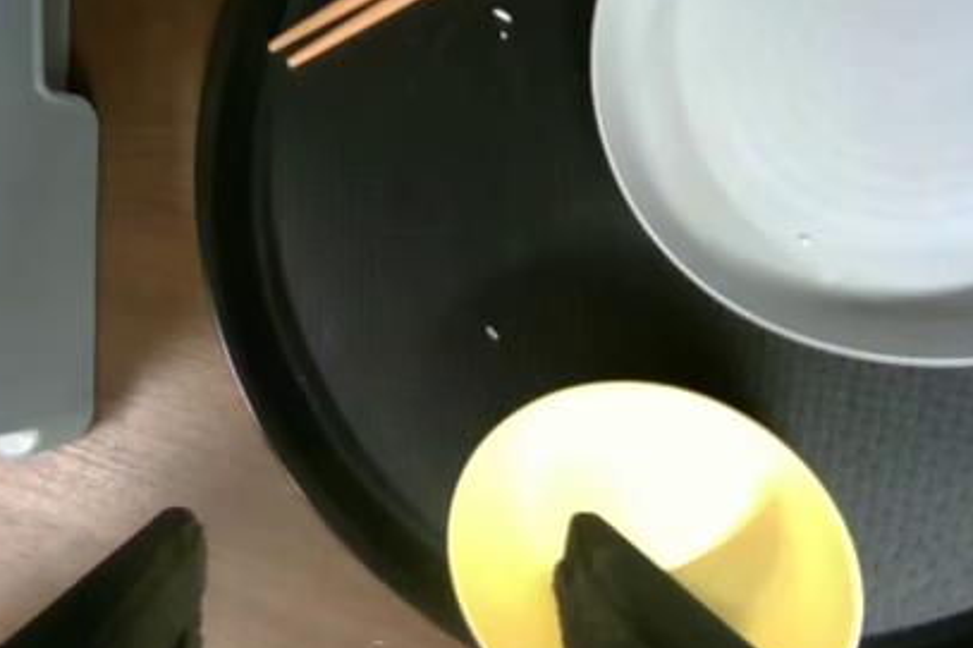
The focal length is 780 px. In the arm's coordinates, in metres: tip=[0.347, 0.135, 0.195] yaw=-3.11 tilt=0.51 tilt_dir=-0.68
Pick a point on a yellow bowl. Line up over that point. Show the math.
Yellow bowl: at (639, 455)
Going straight down, the gripper lands at: (598, 312)
Offset right in the picture: about 0.017 m
Offset up in the picture: about -0.048 m
Picture right, in the arm's axes = (cos(yaw), sin(yaw)) = (cos(-3.11), sin(-3.11)) = (-1.000, -0.032)
Picture up, in the arm's axes = (-sin(yaw), cos(yaw)) = (0.032, -1.000)
Move = offset right * picture right + offset up * picture up = 0.017 * (-1.000, -0.032) + (-0.048) * (0.032, -1.000) = (-0.019, 0.047) m
Goal = tip + move = (0.347, 0.135) + (-0.019, 0.047) = (0.328, 0.182) m
Length of the move = sqrt((-0.019)^2 + 0.047^2) = 0.051 m
Lined up before moving (within 0.02 m)? 0.051 >= 0.02, so no
